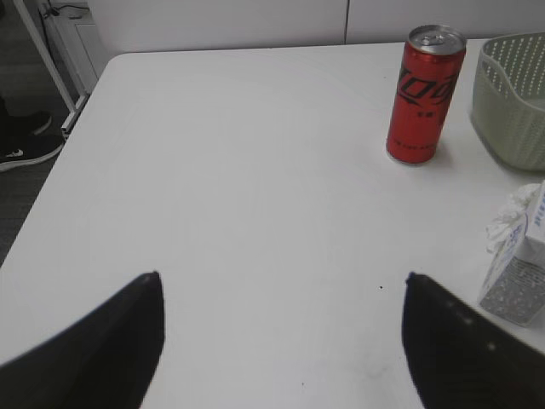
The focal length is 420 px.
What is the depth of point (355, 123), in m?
0.54
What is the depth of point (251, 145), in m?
0.53
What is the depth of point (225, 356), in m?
0.34
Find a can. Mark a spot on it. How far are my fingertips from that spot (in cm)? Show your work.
Where the fingertips would meet: at (280, 301), depth ≈ 12.0 cm
Can: at (434, 51), depth ≈ 40.7 cm
Forward = object depth - fingertip depth = 40.7 - 12.0 = 28.7 cm
Right of the fingertips ≈ 15.4 cm
Down from the fingertips ≈ -16.6 cm
Straight-line distance = √(forward² + right² + down²) = √(28.7² + 15.4² + (-16.6)²) = 36.6 cm
